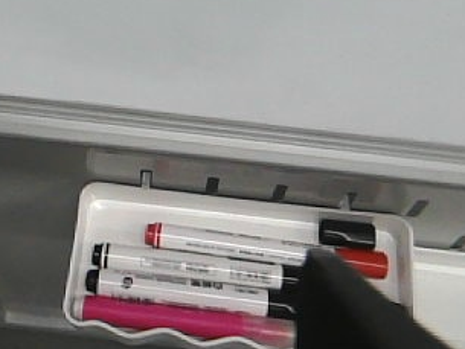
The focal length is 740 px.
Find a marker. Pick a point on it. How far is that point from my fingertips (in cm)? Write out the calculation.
Where the fingertips would meet: at (143, 310), depth: about 11.7 cm
Marker: at (168, 236), depth: about 44.5 cm
Forward = object depth - fingertip depth = 44.5 - 11.7 = 32.8 cm
Right of the fingertips: about 1.7 cm
Down from the fingertips: about 4.5 cm
Straight-line distance = sqrt(forward^2 + right^2 + down^2) = sqrt(32.8^2 + 1.7^2 + 4.5^2) = 33.2 cm
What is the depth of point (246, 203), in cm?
45.0
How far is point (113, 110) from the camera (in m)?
0.321
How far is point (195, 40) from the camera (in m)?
0.302
